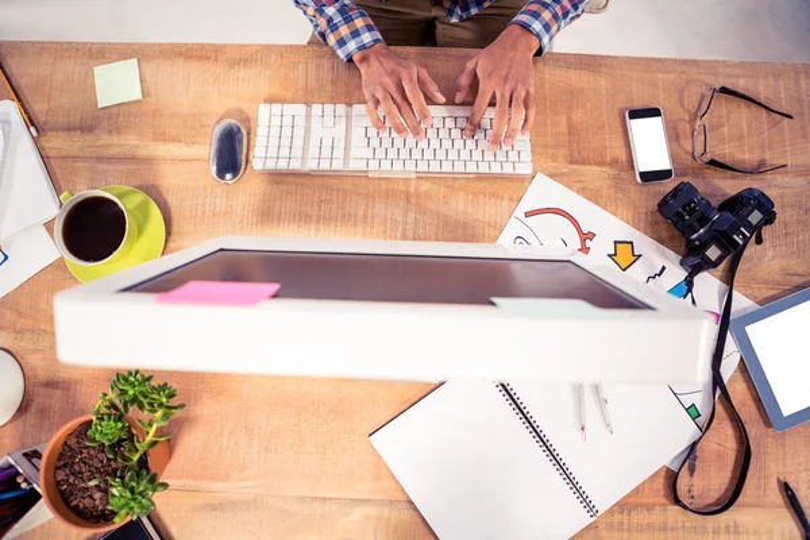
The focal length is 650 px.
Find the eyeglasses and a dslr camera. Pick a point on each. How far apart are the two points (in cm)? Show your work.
Eyeglasses: pixel (702, 130), depth ≈ 102.5 cm
Dslr camera: pixel (714, 223), depth ≈ 93.6 cm
Gap across the image ≈ 15.4 cm
Depth gap = 102.5 − 93.6 = 8.9 cm
Distance = √(gap across the image² + depth gap²) = √(15.4² + 8.9²) = 17.8 cm
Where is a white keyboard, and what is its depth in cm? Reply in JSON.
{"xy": [380, 150], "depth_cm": 100.4}
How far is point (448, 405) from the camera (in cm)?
96.3
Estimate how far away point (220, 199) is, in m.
1.011
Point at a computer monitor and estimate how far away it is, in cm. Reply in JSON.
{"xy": [389, 317], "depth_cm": 57.6}
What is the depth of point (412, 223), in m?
1.010
